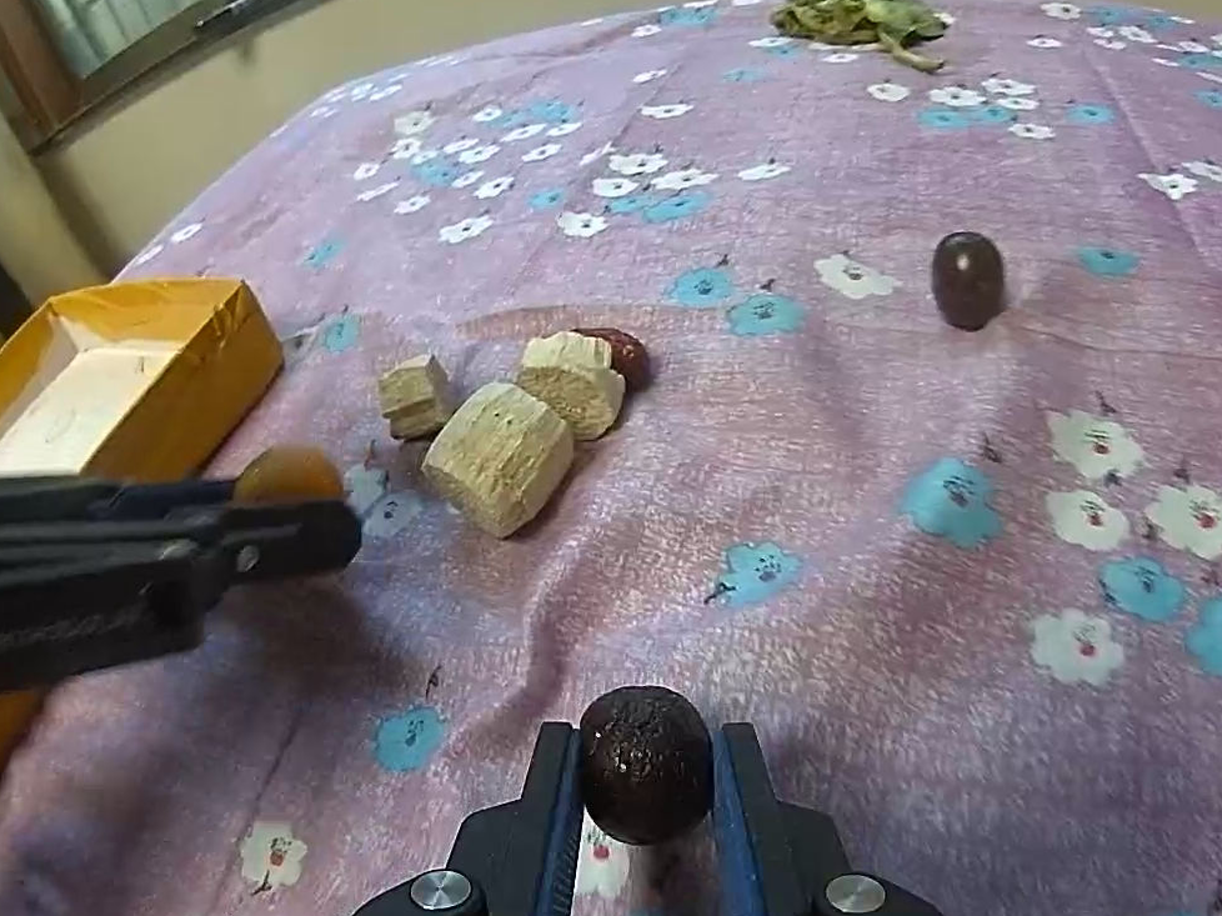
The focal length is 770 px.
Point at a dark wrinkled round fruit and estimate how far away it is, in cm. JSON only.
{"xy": [646, 747], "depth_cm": 11.2}
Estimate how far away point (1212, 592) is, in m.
0.14
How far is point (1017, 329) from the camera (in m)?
0.20
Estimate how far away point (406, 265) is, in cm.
31.1
